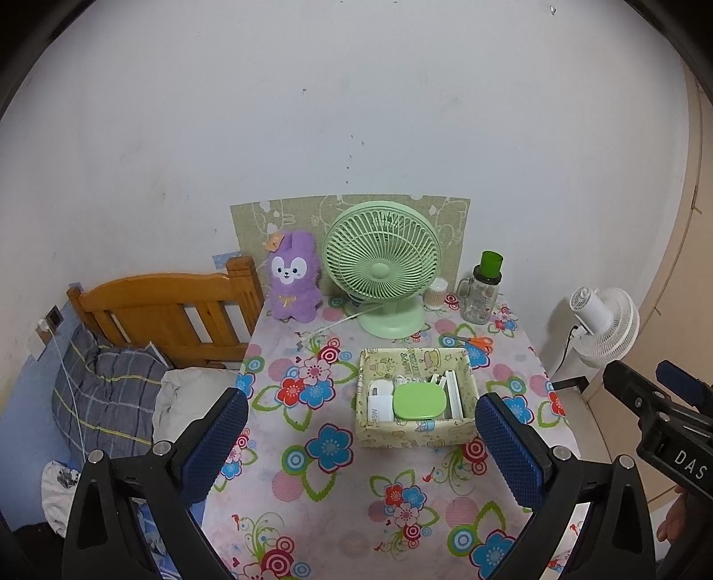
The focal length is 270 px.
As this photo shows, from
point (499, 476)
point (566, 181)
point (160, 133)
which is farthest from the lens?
point (566, 181)

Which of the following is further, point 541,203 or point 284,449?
point 541,203

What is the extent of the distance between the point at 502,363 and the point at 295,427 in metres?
0.47

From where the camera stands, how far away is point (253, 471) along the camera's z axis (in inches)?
15.60

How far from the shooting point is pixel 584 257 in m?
0.69

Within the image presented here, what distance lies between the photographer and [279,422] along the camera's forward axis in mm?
476

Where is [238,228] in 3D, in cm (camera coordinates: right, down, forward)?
(-31.4, -21.6, 63.4)

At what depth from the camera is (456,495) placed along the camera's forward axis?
1.167 feet

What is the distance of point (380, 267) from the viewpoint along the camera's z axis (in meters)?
0.47

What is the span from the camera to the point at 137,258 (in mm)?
655

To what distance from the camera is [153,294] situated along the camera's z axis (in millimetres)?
703

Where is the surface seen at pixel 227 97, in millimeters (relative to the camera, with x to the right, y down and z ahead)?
(-292, -475, 411)

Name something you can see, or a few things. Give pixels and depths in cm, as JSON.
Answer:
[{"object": "white charger", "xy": [379, 402], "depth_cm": 45.7}, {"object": "green-lidded bottle", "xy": [484, 288], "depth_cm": 59.8}, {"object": "floral tablecloth", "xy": [330, 491], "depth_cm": 37.6}, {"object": "pale patterned storage box", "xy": [417, 431], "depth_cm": 37.3}, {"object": "wooden bed headboard", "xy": [165, 308], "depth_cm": 74.6}, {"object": "green rounded case", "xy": [420, 400], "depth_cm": 44.2}]

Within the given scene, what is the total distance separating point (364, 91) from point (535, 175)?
0.47 meters

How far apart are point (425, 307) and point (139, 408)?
3.152ft

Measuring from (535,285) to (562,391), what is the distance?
949mm

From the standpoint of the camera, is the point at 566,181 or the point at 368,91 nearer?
the point at 368,91

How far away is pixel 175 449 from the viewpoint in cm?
6.4
